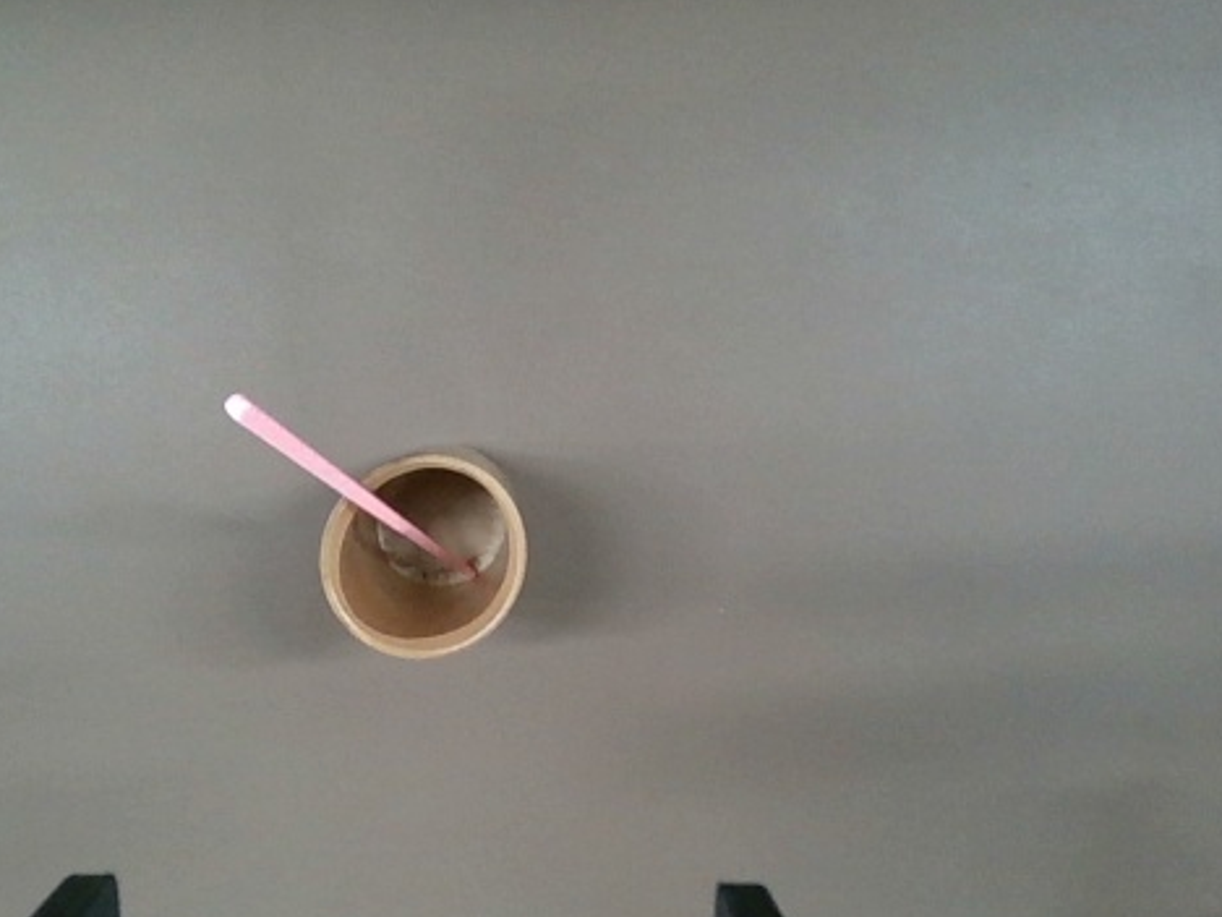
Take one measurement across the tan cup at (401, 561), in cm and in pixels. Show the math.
Actual size ≈ 8.2 cm
Edges: (322, 581), (522, 531)
Apparent size = √((522 − 322)² + (581 − 531)²) = 206 px
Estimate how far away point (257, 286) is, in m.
0.508
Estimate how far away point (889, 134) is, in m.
0.496
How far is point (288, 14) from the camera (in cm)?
49.0
